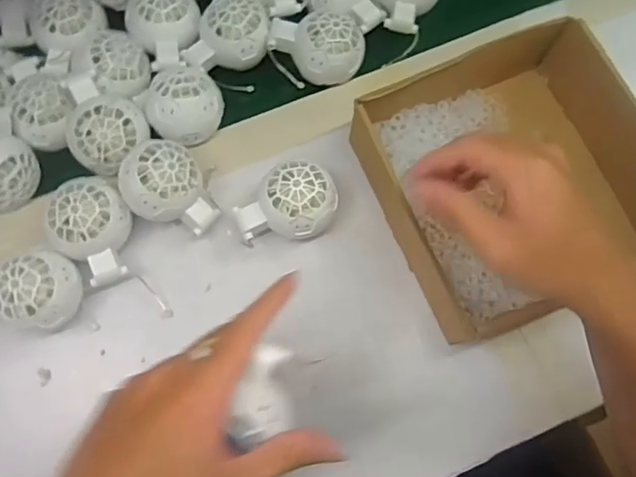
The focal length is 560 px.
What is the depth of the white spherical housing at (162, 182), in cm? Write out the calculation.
Edge pixels: (138, 144), (199, 235)
Actual size ≈ 8.7 cm
Size in the image = √((199 - 138)² + (235 - 144)²) = 110 px
Distance = focal length · actual size / size in the image = 560 · 8.7 / 110 = 44.3 cm
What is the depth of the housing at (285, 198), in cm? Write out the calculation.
Edge pixels: (232, 208), (337, 208)
Actual size ≈ 8.4 cm
Size in the image = 337 - 232 = 105 px
Distance = focal length · actual size / size in the image = 560 · 8.4 / 105 = 44.8 cm
